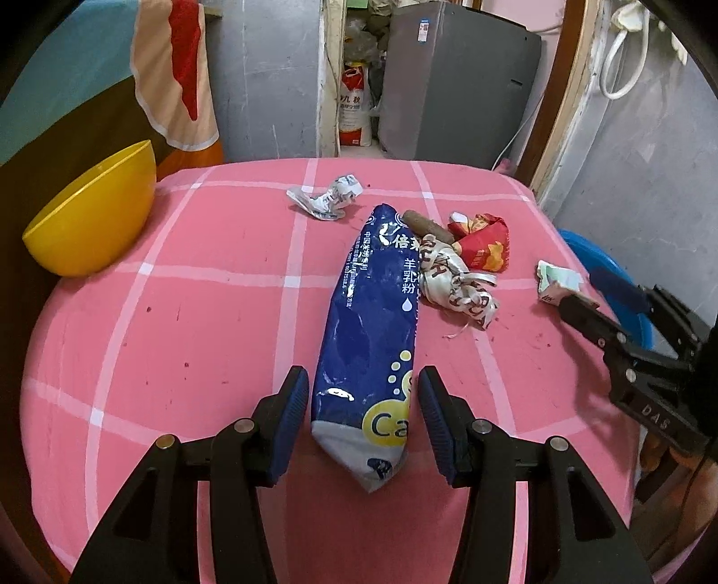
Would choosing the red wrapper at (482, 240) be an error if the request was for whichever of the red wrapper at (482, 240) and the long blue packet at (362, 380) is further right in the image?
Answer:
No
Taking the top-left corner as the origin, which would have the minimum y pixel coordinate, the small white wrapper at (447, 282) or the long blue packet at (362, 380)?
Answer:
The small white wrapper
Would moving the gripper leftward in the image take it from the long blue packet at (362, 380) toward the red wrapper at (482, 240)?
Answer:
No
